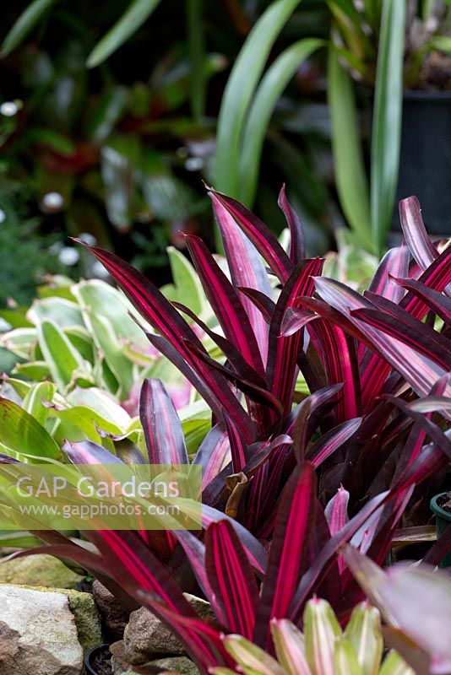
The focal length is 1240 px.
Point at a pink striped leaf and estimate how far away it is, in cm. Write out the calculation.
Location: (171, 331)
Edge pixels: (77, 240), (252, 439)
Size in the image = sqrt((252 - 77)^2 + (439 - 240)^2) = 265 px
Actual size: about 34.5 cm
Distance = focal length * actual size / size in the image = 1240 * 34.5 / 265 = 161.4 cm
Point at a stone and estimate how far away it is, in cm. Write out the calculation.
Location: (155, 634)
Edge pixels: (125, 650), (209, 604)
Size in the image = sqrt((209 - 125)^2 + (650 - 604)^2) = 96 px
Actual size: about 12.0 cm
Distance = focal length * actual size / size in the image = 1240 * 12.0 / 96 = 155.0 cm
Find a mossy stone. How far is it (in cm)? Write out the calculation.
Location: (80, 615)
Edge pixels: (25, 584), (101, 642)
Size in the image = sqrt((101 - 25)^2 + (642 - 584)^2) = 96 px
Actual size: about 13.3 cm
Distance = focal length * actual size / size in the image = 1240 * 13.3 / 96 = 171.8 cm
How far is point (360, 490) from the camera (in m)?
1.676
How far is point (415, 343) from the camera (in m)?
1.485
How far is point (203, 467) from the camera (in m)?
1.671
